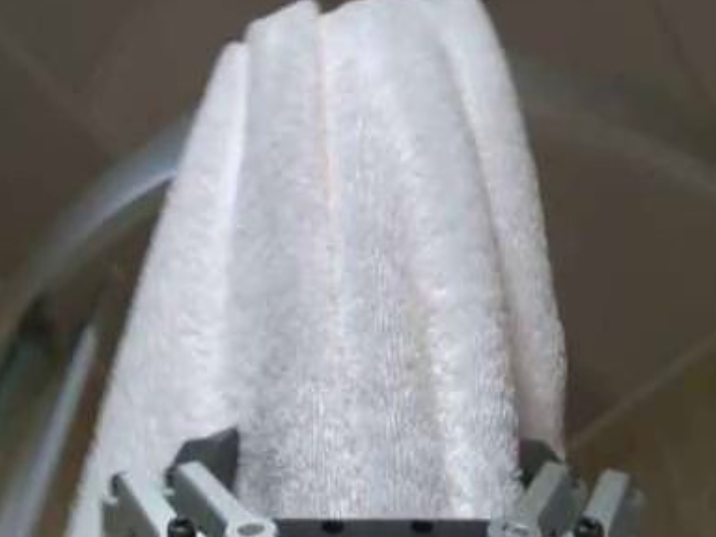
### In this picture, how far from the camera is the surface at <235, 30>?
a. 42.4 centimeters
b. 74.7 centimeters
b.

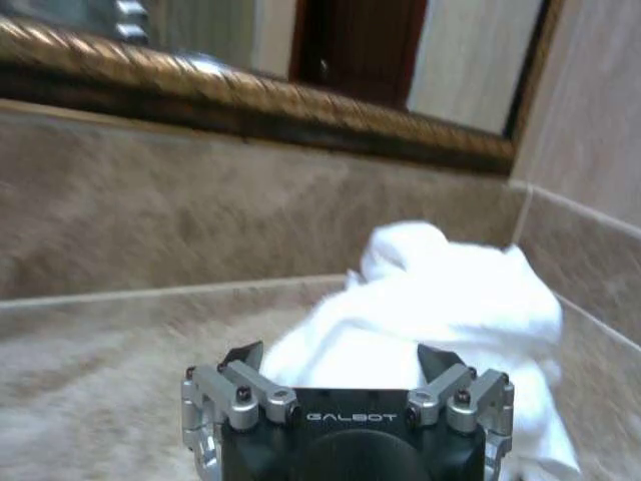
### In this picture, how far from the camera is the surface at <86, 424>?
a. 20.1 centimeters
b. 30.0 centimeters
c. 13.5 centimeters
a.

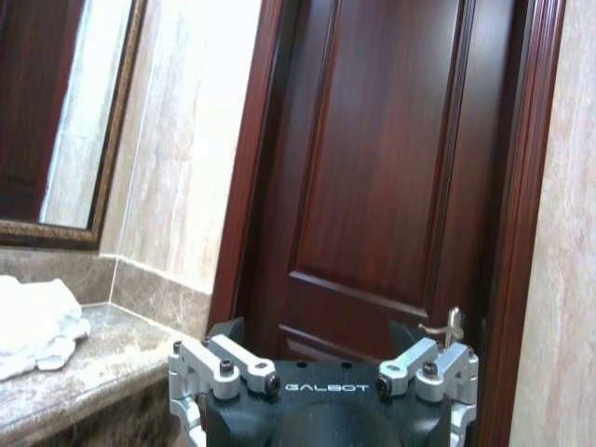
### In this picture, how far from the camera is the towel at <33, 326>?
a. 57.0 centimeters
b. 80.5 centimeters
a.

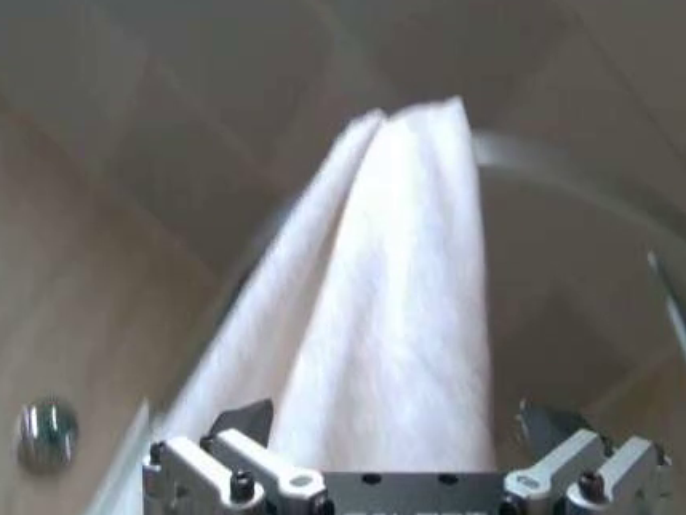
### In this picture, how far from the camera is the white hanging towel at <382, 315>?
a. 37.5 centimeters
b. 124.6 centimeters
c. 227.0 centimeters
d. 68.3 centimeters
a.

